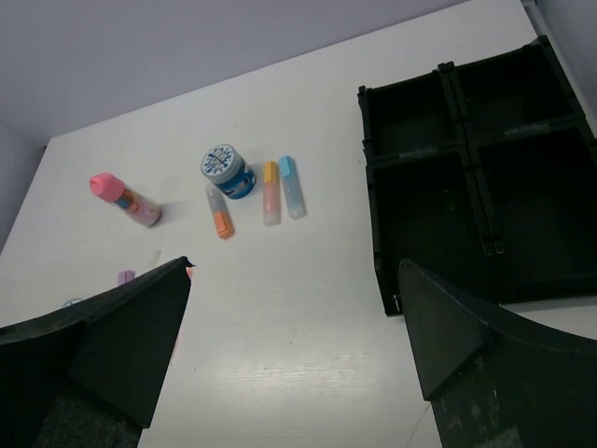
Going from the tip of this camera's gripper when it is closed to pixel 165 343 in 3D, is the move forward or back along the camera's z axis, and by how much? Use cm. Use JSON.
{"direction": "back", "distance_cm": 2.4}

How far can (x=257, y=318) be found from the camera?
0.508m

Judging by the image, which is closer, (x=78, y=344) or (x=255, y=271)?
(x=78, y=344)

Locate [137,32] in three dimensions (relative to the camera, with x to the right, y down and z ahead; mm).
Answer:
(-323, -361, 691)

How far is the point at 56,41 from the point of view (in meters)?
0.706

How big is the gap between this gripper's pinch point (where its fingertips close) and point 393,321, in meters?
0.329

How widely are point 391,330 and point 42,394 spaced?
0.411 metres

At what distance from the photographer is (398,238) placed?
483mm

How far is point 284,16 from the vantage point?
66.6 cm

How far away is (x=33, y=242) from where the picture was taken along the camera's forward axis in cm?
76.8

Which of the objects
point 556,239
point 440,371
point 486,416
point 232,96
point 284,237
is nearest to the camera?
point 486,416

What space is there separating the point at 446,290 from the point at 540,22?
664 millimetres

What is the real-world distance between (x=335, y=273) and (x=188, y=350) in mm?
238

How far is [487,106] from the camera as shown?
20.61 inches

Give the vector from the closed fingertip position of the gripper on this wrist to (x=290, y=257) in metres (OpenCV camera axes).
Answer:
(-0.018, 0.033, 0.383)

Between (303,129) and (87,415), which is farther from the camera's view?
(303,129)

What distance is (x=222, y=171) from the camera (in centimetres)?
56.3

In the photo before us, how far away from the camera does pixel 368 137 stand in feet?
1.574

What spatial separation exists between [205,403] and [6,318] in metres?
0.489

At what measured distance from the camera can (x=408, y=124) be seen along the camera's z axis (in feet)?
1.830

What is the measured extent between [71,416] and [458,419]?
0.294 ft

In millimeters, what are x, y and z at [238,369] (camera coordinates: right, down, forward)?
(-91, 196, 485)

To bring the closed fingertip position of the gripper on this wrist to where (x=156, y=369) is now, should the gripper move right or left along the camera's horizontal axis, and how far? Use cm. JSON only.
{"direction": "left", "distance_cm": 4.3}

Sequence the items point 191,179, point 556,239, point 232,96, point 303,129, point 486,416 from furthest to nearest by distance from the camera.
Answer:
point 232,96 → point 191,179 → point 303,129 → point 556,239 → point 486,416

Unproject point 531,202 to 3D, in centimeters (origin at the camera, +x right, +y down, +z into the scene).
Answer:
(27.3, -2.3, 44.1)

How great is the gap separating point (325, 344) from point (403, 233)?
6.89 inches

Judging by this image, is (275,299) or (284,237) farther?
(284,237)
